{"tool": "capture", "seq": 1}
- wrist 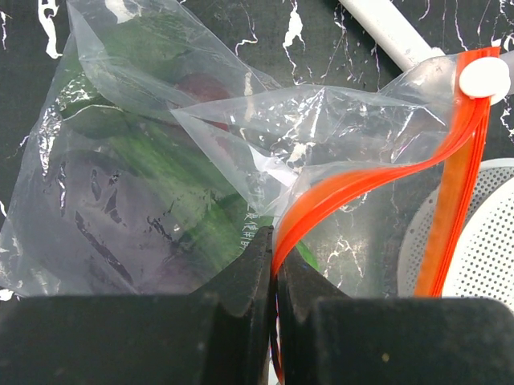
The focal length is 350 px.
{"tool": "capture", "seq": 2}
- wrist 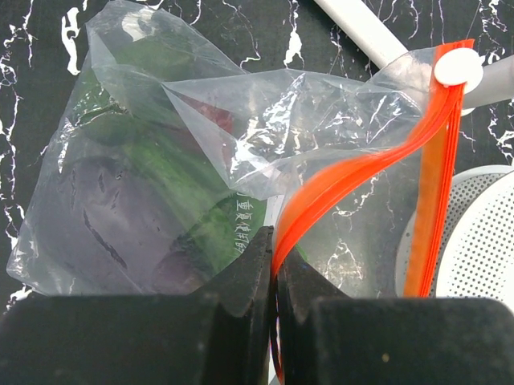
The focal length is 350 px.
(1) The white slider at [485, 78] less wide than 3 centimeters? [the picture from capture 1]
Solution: Yep.
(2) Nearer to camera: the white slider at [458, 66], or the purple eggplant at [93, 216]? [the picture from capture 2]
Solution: The white slider is closest.
